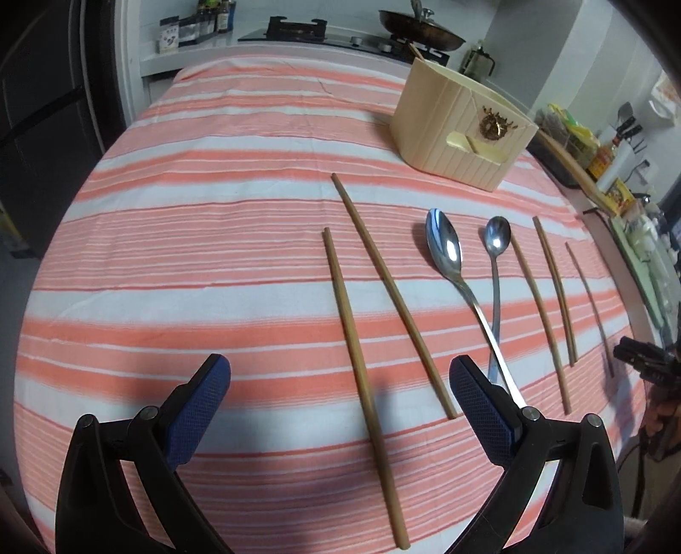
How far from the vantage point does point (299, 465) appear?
119mm

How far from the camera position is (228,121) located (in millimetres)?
274

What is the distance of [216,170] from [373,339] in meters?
0.210

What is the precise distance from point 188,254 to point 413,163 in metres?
0.266

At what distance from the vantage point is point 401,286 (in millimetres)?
196

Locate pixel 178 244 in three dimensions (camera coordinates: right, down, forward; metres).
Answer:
(-0.122, -0.029, 0.174)

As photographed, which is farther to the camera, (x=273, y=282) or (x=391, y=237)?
(x=391, y=237)

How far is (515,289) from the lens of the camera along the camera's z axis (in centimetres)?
22.4

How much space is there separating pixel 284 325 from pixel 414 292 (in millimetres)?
100

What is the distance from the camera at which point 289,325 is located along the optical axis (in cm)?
16.2

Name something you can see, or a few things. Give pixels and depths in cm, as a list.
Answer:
- large spoon (445,247): 20.7 cm
- cream utensil holder (460,132): 24.0 cm

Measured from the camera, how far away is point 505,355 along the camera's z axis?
183mm

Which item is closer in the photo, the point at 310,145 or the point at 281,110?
the point at 310,145

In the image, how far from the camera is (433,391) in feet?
0.515

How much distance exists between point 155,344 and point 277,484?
0.111 metres

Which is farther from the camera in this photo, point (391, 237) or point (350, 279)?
point (391, 237)

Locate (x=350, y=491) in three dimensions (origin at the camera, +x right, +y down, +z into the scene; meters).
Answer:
(0.007, 0.119, 0.114)

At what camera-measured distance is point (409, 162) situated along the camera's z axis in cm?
29.3
